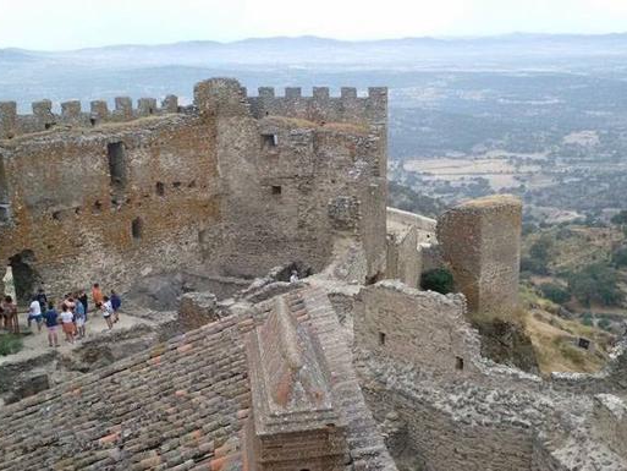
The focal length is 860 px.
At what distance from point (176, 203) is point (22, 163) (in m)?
4.29

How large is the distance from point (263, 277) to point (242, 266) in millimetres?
882

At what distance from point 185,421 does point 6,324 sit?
11871 mm

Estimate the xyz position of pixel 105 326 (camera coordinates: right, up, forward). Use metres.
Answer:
(-4.57, -1.99, 18.89)

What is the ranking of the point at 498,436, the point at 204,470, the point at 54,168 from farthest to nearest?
the point at 54,168 → the point at 498,436 → the point at 204,470

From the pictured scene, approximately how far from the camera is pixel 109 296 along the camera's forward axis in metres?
20.7

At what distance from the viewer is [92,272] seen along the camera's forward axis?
68.0 ft

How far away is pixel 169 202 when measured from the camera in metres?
22.0

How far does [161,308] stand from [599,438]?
11970 mm

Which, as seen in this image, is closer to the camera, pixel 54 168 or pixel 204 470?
pixel 204 470

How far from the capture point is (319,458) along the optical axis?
5.52 m

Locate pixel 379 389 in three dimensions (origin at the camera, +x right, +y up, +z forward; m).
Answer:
(1.13, -2.65, 14.79)

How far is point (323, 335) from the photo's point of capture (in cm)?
813

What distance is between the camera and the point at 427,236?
1139 inches

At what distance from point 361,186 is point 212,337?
1268cm

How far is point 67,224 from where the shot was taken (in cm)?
2021

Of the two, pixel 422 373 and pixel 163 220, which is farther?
pixel 163 220

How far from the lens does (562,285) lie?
43.9 meters

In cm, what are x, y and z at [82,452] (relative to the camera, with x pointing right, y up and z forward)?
(-202, -189, 750)

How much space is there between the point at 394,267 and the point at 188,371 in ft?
49.0

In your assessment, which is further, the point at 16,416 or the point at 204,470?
the point at 16,416

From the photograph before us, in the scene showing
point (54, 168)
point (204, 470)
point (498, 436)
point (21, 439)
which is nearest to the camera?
point (204, 470)

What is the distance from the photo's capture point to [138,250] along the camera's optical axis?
70.8 ft
